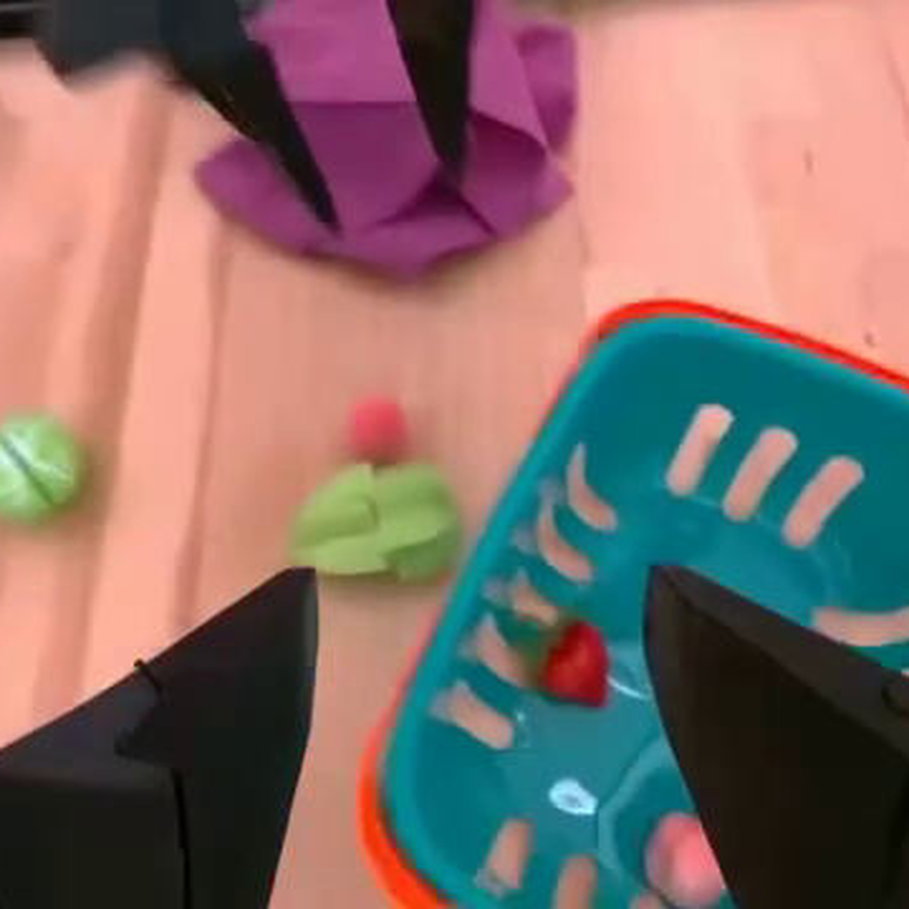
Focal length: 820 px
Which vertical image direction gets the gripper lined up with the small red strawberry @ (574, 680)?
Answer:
down
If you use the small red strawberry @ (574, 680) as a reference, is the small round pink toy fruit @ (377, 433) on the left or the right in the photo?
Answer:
left
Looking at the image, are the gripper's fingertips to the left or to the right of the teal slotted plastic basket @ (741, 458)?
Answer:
left
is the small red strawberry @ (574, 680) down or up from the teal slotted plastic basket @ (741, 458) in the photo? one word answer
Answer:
down
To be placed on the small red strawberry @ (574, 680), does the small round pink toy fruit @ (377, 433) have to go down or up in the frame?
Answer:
down
